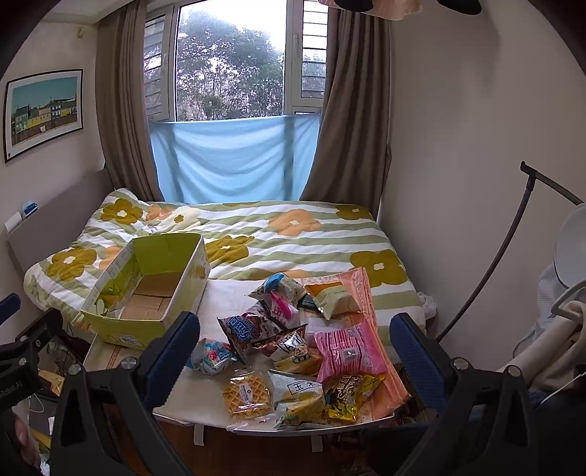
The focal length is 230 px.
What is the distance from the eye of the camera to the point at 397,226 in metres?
1.44

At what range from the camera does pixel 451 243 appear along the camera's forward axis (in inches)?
34.22

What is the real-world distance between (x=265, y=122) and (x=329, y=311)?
1.59 meters

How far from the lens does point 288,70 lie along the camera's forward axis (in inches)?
57.57

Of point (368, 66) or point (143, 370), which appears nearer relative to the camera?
point (143, 370)

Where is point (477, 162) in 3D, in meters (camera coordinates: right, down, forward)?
(0.763, -0.326, 0.661)

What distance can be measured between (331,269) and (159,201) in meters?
1.46

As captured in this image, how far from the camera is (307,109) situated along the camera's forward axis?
1.63m

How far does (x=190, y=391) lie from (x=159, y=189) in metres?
1.80

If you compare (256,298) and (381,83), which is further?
(381,83)

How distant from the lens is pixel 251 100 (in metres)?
1.58

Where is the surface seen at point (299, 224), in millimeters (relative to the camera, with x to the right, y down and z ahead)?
(38, -78, 1332)

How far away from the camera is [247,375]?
0.39m

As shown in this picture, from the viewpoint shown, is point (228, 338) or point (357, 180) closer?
point (228, 338)

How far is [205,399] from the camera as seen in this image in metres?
0.36

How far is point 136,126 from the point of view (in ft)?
4.42

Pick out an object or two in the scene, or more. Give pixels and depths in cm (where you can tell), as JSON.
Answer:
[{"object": "black curved stand", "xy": [514, 227]}, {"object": "open green cardboard box", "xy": [145, 294], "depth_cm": 56.0}, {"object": "wall", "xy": [458, 146], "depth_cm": 77.2}, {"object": "dark blue cookie packet", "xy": [241, 331], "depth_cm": 41.7}, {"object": "waffle packet", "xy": [247, 395], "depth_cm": 34.6}, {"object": "pink packet", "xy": [348, 351], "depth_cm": 37.2}]

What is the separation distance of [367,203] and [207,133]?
1428 millimetres
